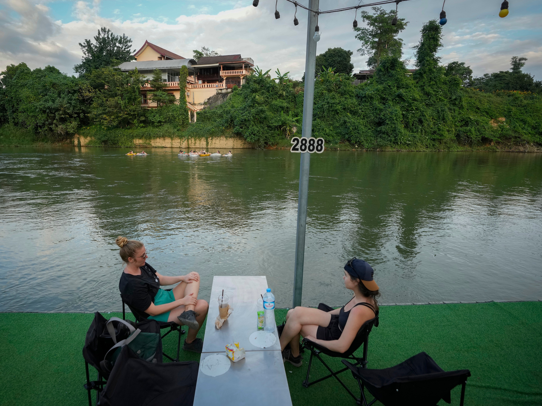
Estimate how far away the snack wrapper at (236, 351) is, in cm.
211.9
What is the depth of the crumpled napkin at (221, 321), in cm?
245.1
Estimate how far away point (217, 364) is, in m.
2.06
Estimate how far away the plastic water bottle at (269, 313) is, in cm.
260.7
